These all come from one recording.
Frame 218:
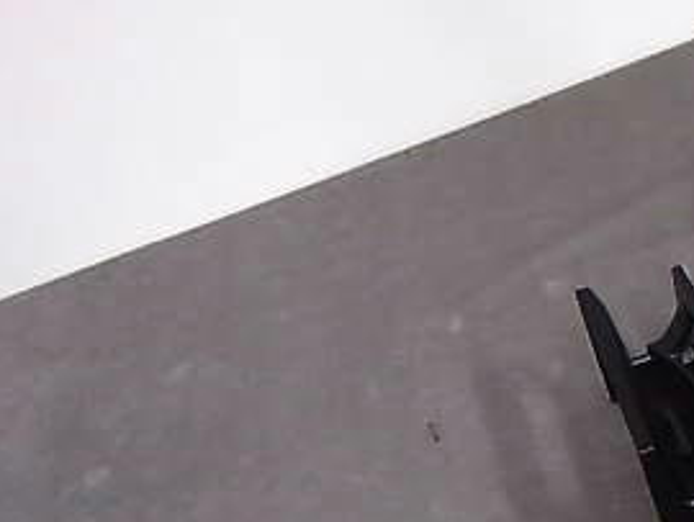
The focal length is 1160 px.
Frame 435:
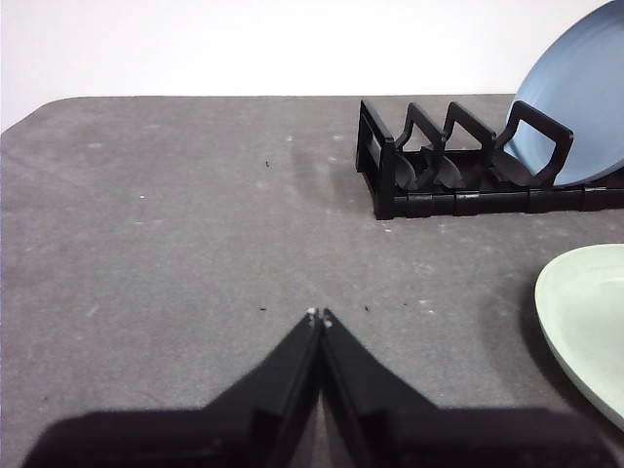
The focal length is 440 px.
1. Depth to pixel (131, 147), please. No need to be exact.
As far as I can tell, pixel (131, 147) is 545 mm from the camera.
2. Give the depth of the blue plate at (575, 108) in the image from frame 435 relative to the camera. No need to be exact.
The depth of the blue plate at (575, 108) in the image from frame 435 is 467 mm.
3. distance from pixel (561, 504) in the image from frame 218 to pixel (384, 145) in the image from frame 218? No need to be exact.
Pixel (561, 504) in the image from frame 218 and pixel (384, 145) in the image from frame 218 are 379 mm apart.
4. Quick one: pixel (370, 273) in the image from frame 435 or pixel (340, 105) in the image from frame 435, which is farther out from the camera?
Between pixel (370, 273) in the image from frame 435 and pixel (340, 105) in the image from frame 435, the one that lies farther from the camera is pixel (340, 105) in the image from frame 435.
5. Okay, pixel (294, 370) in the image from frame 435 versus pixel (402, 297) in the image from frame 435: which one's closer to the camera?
Weighing pixel (294, 370) in the image from frame 435 against pixel (402, 297) in the image from frame 435 for camera distance, the nearer is pixel (294, 370) in the image from frame 435.
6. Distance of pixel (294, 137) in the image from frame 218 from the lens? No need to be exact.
The z-distance from the camera to pixel (294, 137) in the image from frame 218 is 890 mm.
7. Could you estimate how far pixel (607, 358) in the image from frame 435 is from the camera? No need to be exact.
Pixel (607, 358) in the image from frame 435 is at a depth of 276 mm.
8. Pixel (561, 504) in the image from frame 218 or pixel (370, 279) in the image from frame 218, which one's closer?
Out of pixel (370, 279) in the image from frame 218 and pixel (561, 504) in the image from frame 218, closest to the camera is pixel (561, 504) in the image from frame 218.
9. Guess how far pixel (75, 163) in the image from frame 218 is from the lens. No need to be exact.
The range from the camera to pixel (75, 163) in the image from frame 218 is 885 mm.
